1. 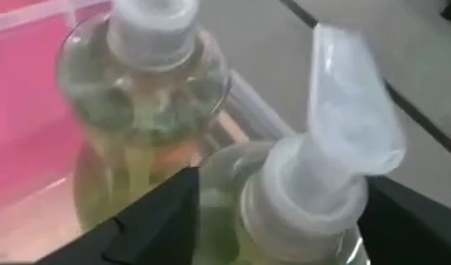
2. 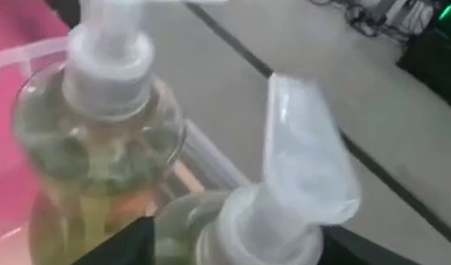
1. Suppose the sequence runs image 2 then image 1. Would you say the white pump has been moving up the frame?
yes
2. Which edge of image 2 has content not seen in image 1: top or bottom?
top
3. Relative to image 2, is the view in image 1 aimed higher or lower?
lower
